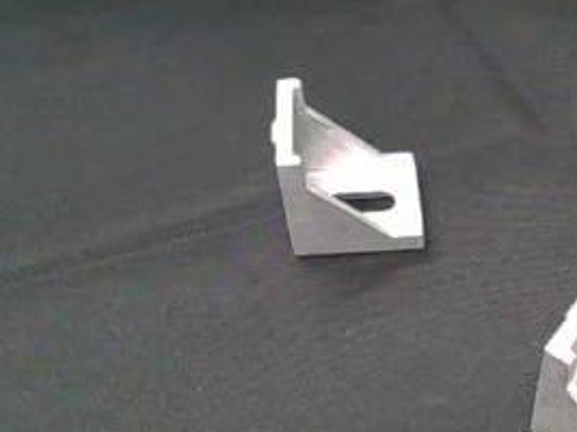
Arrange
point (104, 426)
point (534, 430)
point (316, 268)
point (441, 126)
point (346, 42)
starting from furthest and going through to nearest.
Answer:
point (346, 42) → point (441, 126) → point (316, 268) → point (104, 426) → point (534, 430)

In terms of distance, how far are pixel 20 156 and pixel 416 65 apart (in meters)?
0.142

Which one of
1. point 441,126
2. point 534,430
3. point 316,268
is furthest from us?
point 441,126

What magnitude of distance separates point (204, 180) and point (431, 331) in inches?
3.72

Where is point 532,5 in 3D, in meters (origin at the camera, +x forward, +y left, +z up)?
(0.332, -0.096, 0.082)

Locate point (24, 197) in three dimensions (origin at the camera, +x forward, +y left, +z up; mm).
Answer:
(288, 85, 5)

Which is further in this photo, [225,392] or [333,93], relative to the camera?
[333,93]

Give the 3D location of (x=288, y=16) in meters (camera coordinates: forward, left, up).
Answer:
(0.342, -0.001, 0.078)

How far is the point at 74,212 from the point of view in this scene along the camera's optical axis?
0.923 feet

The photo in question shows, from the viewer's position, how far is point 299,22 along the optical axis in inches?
13.32

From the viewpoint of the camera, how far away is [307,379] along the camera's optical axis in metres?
0.229

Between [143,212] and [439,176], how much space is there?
0.314ft

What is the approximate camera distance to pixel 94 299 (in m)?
0.257

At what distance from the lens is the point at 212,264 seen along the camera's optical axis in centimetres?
26.0

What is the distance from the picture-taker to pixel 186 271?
260 mm

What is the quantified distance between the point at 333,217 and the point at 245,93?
8.7 centimetres

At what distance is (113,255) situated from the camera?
26.7cm

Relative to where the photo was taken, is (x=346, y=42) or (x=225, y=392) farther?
(x=346, y=42)

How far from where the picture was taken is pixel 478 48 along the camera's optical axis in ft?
1.042

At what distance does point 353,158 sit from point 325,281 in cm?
4.2

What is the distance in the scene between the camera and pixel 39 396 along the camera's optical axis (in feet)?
0.773

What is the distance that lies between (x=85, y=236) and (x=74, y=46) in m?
0.100

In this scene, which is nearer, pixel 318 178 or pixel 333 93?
pixel 318 178
